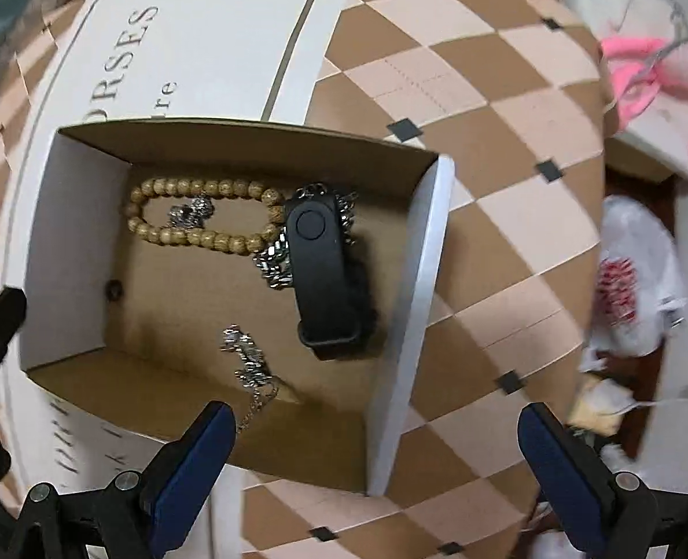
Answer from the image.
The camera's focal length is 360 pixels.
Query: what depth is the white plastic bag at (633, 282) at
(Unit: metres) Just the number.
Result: 0.415
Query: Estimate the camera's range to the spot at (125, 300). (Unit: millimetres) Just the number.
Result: 188
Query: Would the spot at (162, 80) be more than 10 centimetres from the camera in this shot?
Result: Yes
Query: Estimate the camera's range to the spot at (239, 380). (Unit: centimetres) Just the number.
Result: 18.3
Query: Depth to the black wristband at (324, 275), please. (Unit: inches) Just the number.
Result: 5.0
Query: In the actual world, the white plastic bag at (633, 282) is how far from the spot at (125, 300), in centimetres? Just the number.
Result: 61.8
